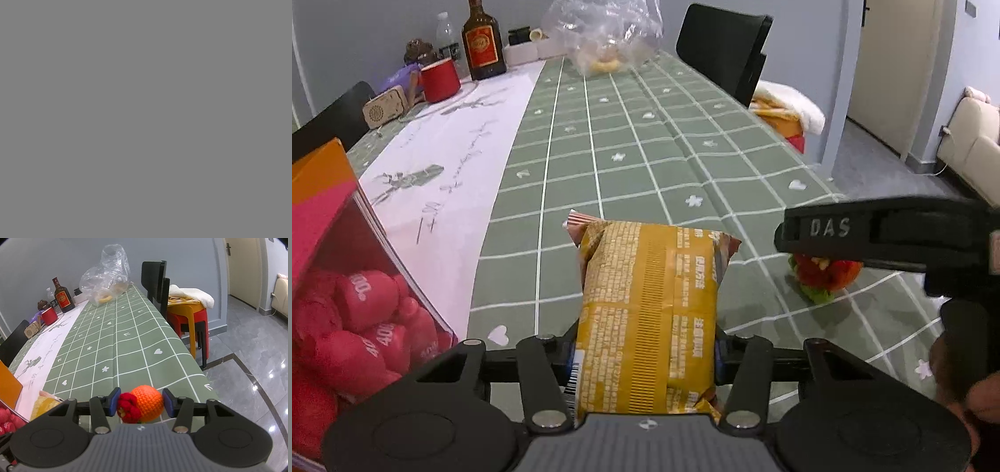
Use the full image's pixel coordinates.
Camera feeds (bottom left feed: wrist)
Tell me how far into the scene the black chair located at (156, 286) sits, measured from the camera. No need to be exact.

Approximately 44 cm

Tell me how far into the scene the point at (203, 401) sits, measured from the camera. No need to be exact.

Approximately 14 cm

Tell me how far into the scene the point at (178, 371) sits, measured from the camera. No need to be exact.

Approximately 19 cm

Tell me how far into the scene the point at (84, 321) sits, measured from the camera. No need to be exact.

Approximately 47 cm

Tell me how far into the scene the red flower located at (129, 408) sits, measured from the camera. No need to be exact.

Approximately 11 cm

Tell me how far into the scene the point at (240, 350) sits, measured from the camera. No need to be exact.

Approximately 106 cm

